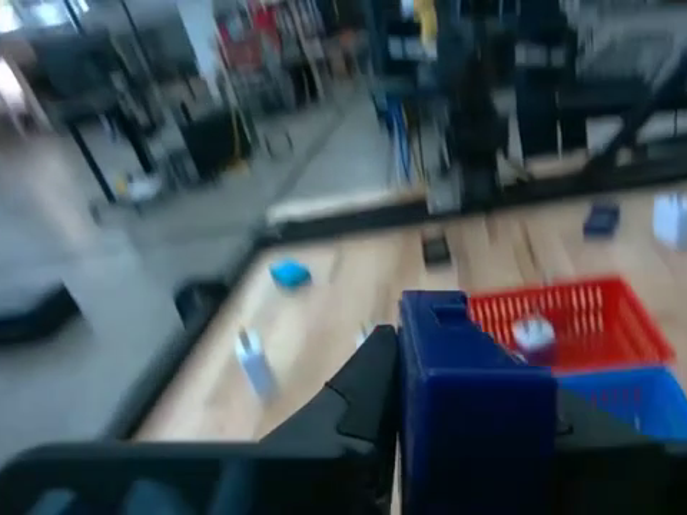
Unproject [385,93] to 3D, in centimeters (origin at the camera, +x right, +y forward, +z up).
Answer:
(9.7, 104.7, 37.1)

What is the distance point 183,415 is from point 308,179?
3.209 meters

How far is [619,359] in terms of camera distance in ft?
1.204

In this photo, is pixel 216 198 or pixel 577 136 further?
pixel 216 198

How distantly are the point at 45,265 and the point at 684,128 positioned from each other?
3901mm

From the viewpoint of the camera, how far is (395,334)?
0.098 m

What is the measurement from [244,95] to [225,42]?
488 mm

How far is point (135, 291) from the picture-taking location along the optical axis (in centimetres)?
277.2

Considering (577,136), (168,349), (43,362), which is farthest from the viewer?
(43,362)

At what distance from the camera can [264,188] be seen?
369.6 centimetres

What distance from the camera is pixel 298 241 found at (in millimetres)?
758

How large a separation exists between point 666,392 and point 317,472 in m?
0.328

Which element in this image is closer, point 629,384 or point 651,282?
point 629,384

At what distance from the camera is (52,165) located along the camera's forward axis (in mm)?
4757

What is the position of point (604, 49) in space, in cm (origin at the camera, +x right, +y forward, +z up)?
(56.8, 95.8, 45.3)

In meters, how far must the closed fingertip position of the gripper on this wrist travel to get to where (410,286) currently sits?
0.459

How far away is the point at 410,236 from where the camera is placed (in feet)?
2.219

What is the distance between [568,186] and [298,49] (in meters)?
4.435

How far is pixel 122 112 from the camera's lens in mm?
3626

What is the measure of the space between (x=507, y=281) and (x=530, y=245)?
0.080 metres

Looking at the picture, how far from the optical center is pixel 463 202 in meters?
0.683

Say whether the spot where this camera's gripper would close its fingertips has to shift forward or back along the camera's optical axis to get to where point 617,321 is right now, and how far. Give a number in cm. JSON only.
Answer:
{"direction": "forward", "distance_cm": 27.6}

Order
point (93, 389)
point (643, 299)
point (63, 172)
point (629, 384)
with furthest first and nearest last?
point (63, 172) > point (93, 389) > point (643, 299) > point (629, 384)

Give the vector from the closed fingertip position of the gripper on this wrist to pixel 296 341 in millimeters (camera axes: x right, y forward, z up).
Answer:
(-71, 425, -75)

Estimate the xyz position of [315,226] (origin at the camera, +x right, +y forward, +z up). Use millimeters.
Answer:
(-43, 763, 50)

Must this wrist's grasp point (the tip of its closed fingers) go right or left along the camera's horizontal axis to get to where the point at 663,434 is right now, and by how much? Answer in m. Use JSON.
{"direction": "right", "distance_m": 0.189}

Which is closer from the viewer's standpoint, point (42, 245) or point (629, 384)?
point (629, 384)
